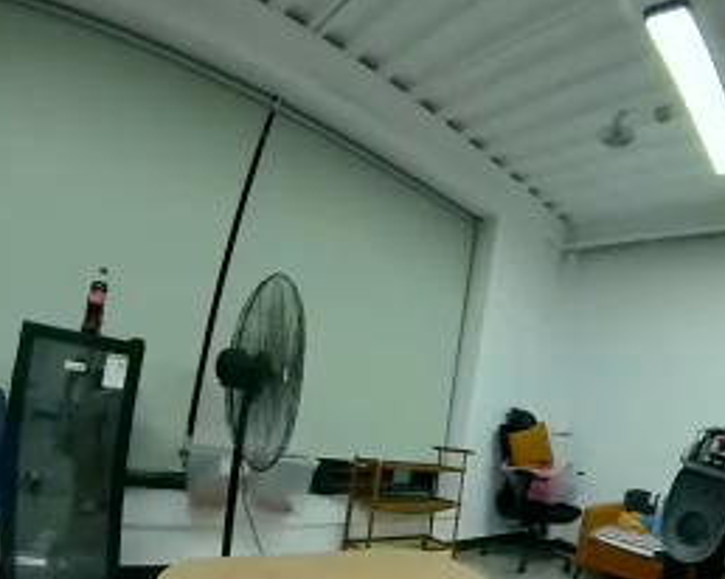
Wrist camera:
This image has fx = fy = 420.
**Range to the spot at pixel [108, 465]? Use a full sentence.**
From where the picture was taken, the spot at pixel [108, 465] is about 1.20 m away.

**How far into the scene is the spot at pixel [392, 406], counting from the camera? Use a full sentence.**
The distance between the lens and the spot at pixel [392, 406] is 2.68 m.

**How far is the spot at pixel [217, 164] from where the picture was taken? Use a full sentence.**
The camera is separated from the spot at pixel [217, 164] by 2.31 m.

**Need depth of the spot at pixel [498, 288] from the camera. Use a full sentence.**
In camera coordinates, the spot at pixel [498, 288] has a depth of 3.11 m.

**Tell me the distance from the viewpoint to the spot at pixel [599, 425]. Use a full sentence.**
The depth of the spot at pixel [599, 425] is 2.87 m.

